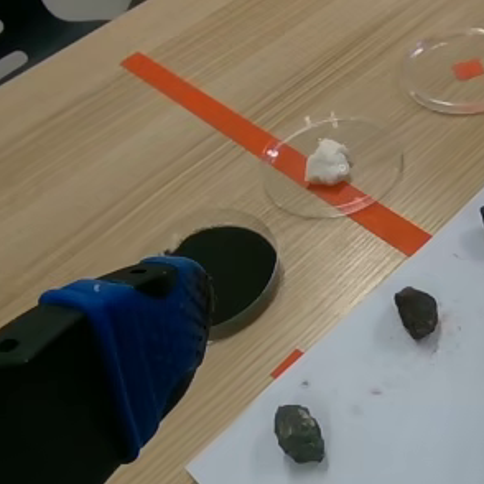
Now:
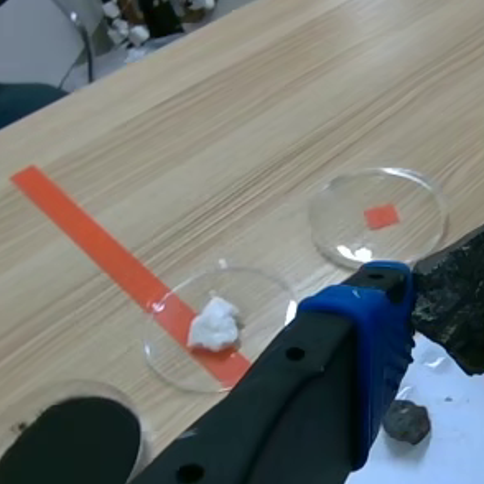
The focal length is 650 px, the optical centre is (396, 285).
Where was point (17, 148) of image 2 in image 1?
[122, 39]
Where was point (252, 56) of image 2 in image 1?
out of view
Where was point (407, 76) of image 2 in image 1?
out of view
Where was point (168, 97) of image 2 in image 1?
out of view
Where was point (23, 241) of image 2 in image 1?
[141, 112]
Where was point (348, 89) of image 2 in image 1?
out of view
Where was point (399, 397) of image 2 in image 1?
out of view
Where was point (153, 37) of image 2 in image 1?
out of view
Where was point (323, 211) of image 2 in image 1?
[413, 69]
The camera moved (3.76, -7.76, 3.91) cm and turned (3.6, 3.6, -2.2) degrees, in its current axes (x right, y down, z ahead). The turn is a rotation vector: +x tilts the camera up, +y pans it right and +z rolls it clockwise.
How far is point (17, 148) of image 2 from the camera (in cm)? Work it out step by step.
In image 1: (122, 39)
Lens distortion: too large to triangulate
Estimated depth: about 50.1 cm
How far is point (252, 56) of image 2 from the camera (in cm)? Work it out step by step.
In image 1: out of view, so can't triangulate
Estimated depth: about 57.0 cm
